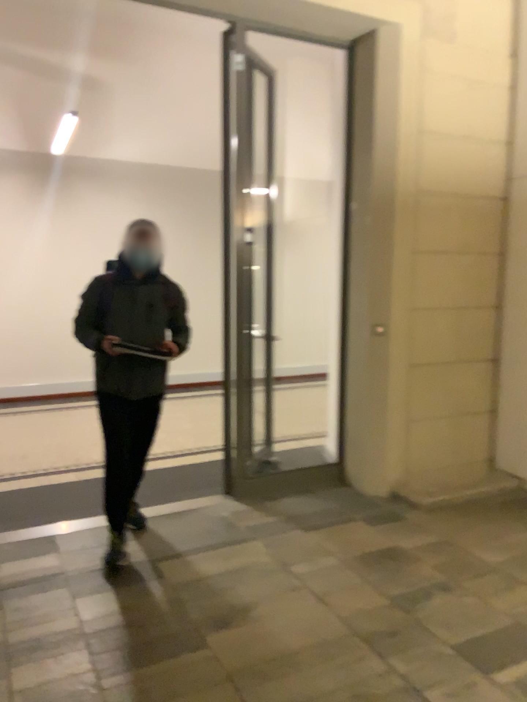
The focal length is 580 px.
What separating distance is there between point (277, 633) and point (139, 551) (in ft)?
3.33

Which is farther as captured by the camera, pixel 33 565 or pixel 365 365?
pixel 365 365

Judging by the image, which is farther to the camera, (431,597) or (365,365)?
(365,365)

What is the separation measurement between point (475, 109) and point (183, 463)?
333 centimetres

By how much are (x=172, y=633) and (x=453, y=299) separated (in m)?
2.78

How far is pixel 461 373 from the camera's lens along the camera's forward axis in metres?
4.13

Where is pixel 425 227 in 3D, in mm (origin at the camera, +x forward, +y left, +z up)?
(3871, -1086, 771)

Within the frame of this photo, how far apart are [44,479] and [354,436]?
2.32 m

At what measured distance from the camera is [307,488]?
4.12 meters

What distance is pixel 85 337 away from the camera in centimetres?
323

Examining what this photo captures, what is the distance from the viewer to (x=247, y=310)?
378 cm

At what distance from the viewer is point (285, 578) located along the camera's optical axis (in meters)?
2.92

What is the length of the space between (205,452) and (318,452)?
2.98 feet

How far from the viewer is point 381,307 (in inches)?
157

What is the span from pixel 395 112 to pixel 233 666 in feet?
10.8

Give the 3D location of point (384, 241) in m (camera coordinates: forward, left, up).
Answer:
(3.91, -0.82, 0.69)

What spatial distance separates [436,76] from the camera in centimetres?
378

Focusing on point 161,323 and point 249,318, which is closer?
point 161,323

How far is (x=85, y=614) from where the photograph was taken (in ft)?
8.50

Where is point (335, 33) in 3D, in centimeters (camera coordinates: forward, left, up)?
(384, -48, 205)

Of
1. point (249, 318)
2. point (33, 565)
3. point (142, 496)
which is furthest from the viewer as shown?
point (142, 496)

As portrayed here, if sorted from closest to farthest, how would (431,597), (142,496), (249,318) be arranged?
(431,597)
(249,318)
(142,496)

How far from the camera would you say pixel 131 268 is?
125 inches
